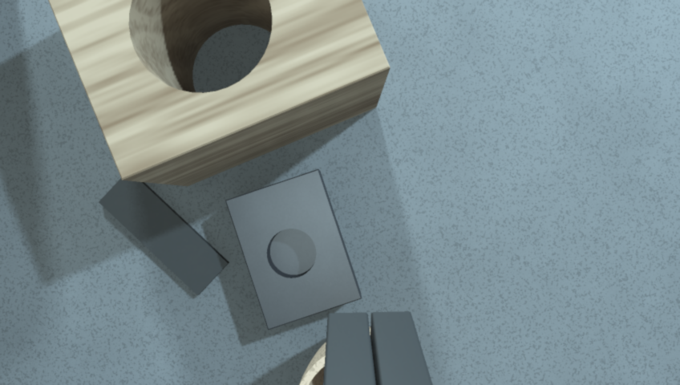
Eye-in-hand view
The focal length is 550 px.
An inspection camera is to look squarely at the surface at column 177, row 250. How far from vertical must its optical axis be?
around 0 deg
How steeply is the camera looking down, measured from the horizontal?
around 89 deg
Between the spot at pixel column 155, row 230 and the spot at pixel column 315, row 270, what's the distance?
around 3 inches
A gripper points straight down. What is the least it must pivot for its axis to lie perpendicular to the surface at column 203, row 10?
around 90 deg
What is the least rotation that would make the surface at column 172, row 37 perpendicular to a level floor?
around 0 deg
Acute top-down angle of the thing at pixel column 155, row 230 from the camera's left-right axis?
around 43 deg
